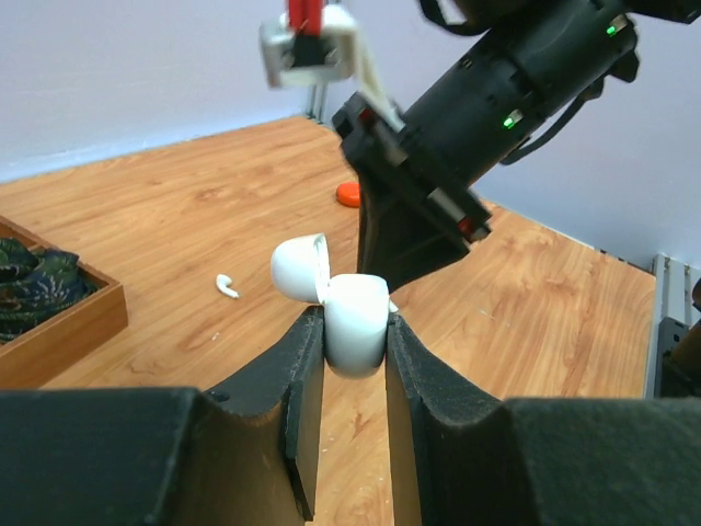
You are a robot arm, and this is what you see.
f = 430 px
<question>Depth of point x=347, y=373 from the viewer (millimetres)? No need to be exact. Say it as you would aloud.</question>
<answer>One hundred thirty-two millimetres</answer>
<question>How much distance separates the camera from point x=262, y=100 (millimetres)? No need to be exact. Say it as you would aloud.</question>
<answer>Eight hundred twenty-eight millimetres</answer>
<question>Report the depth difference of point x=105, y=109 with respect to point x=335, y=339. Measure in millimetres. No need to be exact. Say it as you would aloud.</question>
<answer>Four hundred sixty millimetres</answer>
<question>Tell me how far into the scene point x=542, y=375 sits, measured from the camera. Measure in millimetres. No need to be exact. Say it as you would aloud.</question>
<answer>Four hundred twenty-four millimetres</answer>
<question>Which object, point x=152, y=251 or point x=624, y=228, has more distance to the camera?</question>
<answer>Point x=624, y=228</answer>
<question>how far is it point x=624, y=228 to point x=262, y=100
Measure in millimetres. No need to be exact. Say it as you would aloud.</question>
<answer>Six hundred ninety-eight millimetres</answer>
